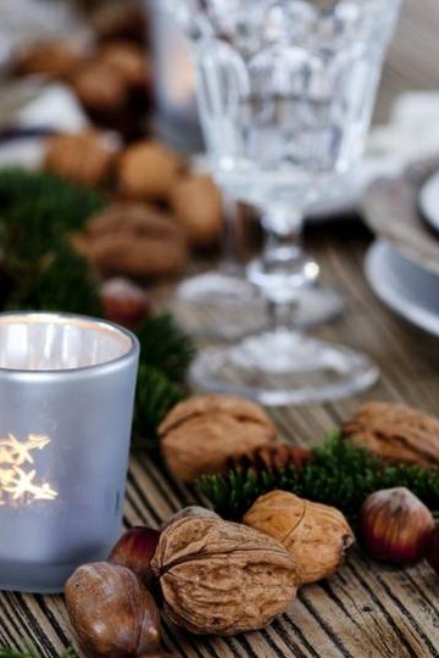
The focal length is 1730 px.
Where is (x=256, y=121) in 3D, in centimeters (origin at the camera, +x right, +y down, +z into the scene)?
(2, -10, 85)

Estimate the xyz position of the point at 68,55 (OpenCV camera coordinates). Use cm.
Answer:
(-12, -22, 137)

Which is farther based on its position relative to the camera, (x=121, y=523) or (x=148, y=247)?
(x=148, y=247)

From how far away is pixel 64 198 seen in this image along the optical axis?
105 cm

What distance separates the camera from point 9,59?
139 centimetres

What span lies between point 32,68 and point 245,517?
2.53ft

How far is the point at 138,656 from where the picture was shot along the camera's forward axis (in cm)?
59

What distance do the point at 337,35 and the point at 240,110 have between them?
59 mm

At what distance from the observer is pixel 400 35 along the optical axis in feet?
4.92

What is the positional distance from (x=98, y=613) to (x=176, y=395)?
0.66 ft

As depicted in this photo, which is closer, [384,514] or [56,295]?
[384,514]

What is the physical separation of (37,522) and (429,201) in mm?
336

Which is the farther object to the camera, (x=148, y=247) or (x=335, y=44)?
(x=148, y=247)

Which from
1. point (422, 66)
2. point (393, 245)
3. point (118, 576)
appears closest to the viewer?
point (118, 576)

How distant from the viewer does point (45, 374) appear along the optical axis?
1.99 feet

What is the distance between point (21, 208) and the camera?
99 centimetres

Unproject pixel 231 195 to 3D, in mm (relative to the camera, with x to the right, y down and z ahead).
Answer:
(6, -71, 913)

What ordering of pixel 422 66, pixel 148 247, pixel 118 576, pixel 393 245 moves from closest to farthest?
pixel 118 576, pixel 393 245, pixel 148 247, pixel 422 66

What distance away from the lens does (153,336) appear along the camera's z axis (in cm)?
85

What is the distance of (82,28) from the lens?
1.59m

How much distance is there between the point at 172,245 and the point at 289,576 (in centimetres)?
41

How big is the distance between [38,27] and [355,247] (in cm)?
59

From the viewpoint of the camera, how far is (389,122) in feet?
4.14
